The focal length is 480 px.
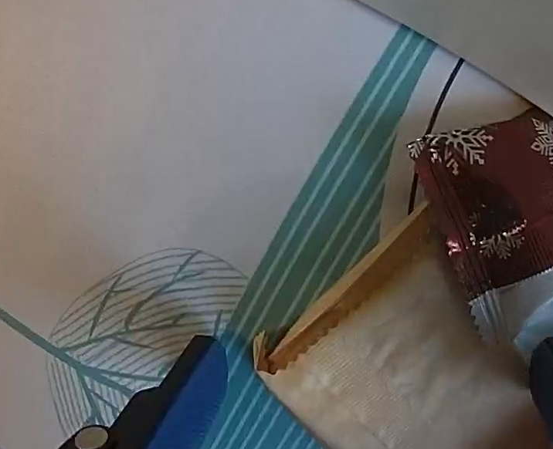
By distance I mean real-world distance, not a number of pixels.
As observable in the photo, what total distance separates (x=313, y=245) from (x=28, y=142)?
0.10 metres

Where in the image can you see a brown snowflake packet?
(523, 199)

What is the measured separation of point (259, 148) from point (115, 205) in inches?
1.81

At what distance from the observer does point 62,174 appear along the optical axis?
0.448 ft

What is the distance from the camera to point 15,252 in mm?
142

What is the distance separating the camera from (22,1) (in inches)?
5.25

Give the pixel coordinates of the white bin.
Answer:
[532, 7]

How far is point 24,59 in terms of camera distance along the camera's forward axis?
135 millimetres

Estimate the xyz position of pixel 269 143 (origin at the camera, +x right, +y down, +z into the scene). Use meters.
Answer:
(-0.002, -0.022, 0.129)

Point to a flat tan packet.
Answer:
(415, 392)

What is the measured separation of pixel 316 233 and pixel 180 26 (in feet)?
0.23

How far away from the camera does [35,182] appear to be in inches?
5.43

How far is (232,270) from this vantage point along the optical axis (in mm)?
134

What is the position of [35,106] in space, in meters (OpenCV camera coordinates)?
(-0.079, -0.036, 0.135)

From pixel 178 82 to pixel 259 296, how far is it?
0.07 meters

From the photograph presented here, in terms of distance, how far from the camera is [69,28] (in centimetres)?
13.2

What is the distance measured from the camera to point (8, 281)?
143mm
